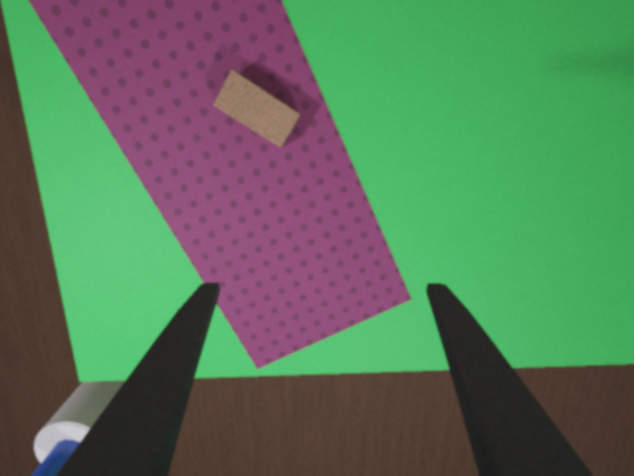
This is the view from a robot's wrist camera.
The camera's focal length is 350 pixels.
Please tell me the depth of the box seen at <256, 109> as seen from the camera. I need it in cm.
34.6 cm
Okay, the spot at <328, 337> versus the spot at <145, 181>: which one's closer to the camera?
The spot at <145, 181>
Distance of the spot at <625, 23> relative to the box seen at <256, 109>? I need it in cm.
40.3 cm
